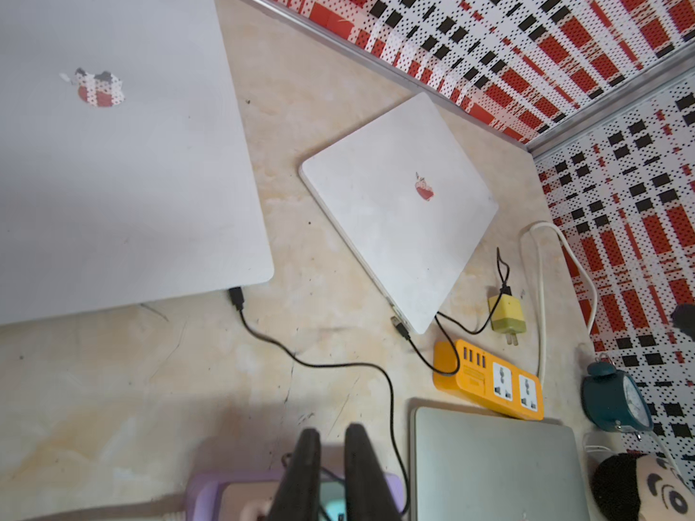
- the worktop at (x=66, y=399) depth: 7.1 inches
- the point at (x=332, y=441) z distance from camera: 10.5 inches
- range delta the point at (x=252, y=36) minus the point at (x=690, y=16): -7.3 inches
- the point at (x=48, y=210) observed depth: 7.5 inches
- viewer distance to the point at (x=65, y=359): 7.2 inches
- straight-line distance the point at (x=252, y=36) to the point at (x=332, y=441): 15.6 inches
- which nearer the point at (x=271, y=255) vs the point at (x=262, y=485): The point at (x=262, y=485)
